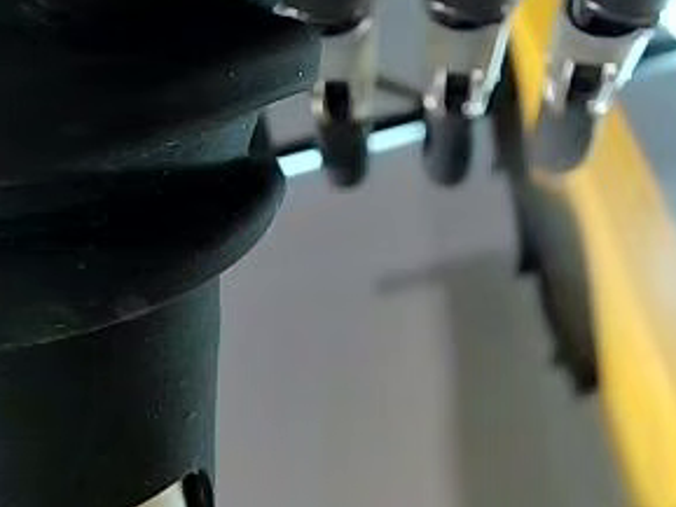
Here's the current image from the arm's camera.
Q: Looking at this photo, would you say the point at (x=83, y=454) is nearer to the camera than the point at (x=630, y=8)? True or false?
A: true
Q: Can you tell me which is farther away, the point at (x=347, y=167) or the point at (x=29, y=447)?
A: the point at (x=347, y=167)
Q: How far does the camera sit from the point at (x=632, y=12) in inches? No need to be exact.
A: 5 inches
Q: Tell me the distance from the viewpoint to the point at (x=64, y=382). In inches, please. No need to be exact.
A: 3 inches
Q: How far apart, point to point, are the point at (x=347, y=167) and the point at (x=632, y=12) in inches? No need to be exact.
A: 3 inches
